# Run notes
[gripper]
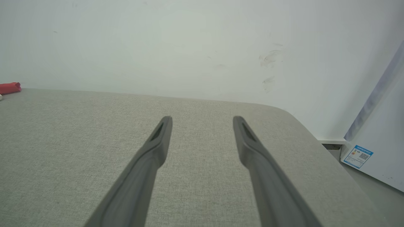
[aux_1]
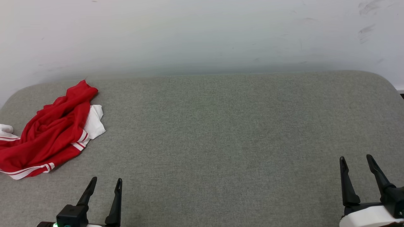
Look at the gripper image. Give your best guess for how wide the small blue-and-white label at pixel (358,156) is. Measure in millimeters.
98
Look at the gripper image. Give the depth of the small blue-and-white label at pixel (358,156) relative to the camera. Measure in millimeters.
657
